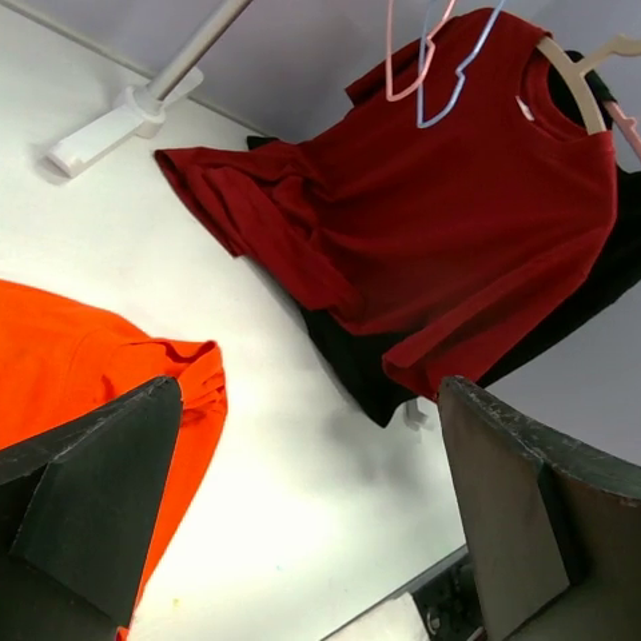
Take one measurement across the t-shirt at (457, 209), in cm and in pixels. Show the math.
Physical size ≈ 39.1 cm
Endpoints: (278, 281), (612, 148)
Size in the image = √((612 − 278)² + (281 − 148)²) = 360 px
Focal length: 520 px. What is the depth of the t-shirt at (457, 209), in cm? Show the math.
Distance from the camera = focal length × physical size ÷ size in the image = 520 × 39.1 ÷ 360 = 56.5 cm
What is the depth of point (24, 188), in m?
0.45
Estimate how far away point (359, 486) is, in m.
0.59
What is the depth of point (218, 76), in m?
0.78
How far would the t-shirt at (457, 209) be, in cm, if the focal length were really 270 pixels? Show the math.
Distance from the camera = focal length × physical size ÷ size in the image = 270 × 39.1 ÷ 360 = 29.3 cm
